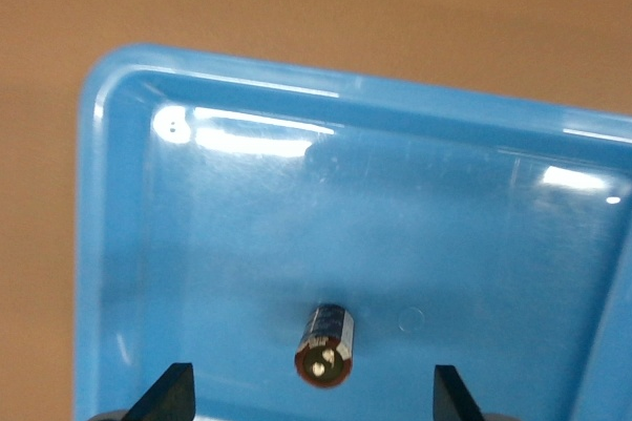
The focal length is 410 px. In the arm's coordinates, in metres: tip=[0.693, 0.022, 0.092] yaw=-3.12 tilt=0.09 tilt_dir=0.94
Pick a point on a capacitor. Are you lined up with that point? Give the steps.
Capacitor: at (322, 359)
Going straight down, the gripper lands at: (324, 340)
Offset right in the image ~ 0.000 m
Offset up in the image ~ -0.009 m
Image right, in the arm's axes = (cos(yaw), sin(yaw)) = (cos(-3.12), sin(-3.12)) = (-1.000, -0.022)
Image up, in the arm's axes = (-sin(yaw), cos(yaw)) = (0.022, -1.000)
Move = offset right * image right + offset up * image up = 0.000 * (-1.000, -0.022) + (-0.009) * (0.022, -1.000) = (0.000, 0.009) m
New position = tip + move = (0.693, 0.022) + (0.000, 0.009) = (0.693, 0.031) m
Length of the move = sqrt(0.000**2 + 0.009**2) = 0.009 m
Lined up (within 0.02 m)? 0.009 < 0.02, so yes
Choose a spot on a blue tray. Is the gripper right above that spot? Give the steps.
Blue tray: at (486, 231)
Going straight down, the gripper lands at: (324, 340)
Offset right in the image ~ 0.092 m
Offset up in the image ~ 0.049 m
Image right, in the arm's axes = (cos(yaw), sin(yaw)) = (cos(-3.12), sin(-3.12)) = (-1.000, -0.022)
Image up, in the arm's axes = (-sin(yaw), cos(yaw)) = (0.022, -1.000)
Move = offset right * image right + offset up * image up = 0.092 * (-1.000, -0.022) + 0.049 * (0.022, -1.000) = (-0.091, -0.051) m
New position = tip + move = (0.693, 0.022) + (-0.091, -0.051) = (0.602, -0.029) m
Length of the move = sqrt((-0.091)**2 + (-0.051)**2) = 0.104 m
Lined up (within 0.02 m)? 0.104 >= 0.02, so no
